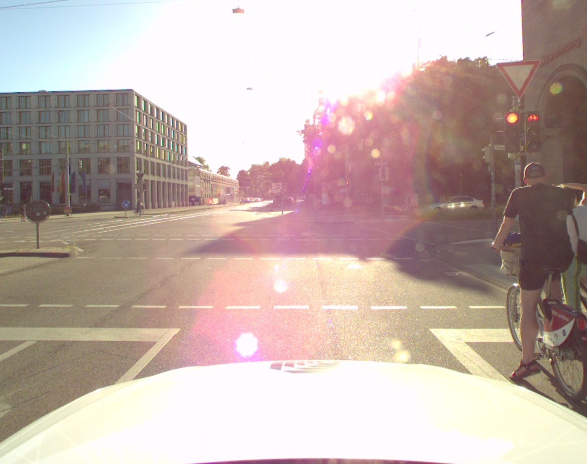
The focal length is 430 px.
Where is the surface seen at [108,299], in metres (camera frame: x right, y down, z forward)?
(-2.88, 1.02, 6.90)

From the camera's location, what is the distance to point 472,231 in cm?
1823

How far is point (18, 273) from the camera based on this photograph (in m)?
9.30

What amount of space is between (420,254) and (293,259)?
11.9ft

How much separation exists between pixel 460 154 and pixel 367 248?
33.5 metres

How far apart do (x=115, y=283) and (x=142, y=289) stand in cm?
82

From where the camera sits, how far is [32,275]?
30.1 ft

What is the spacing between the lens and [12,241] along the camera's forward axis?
58.2 feet

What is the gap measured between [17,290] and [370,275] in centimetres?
651

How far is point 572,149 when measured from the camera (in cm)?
1341

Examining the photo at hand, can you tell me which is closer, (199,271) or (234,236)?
(199,271)

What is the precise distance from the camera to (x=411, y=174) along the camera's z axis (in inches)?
1797

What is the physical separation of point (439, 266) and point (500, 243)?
585 centimetres

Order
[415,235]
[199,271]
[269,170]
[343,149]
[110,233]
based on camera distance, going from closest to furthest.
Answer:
[199,271]
[415,235]
[110,233]
[343,149]
[269,170]

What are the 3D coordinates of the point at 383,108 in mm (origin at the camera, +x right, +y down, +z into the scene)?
(9131, -12497, 43000)

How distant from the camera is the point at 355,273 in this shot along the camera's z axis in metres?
9.21

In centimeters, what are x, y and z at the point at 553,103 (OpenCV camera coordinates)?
(803, -393, 1294)

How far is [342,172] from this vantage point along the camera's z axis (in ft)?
149

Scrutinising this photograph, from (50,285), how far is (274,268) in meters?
4.40

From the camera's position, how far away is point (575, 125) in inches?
527

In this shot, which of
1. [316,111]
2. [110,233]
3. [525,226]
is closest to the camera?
[525,226]

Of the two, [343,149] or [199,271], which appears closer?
[199,271]
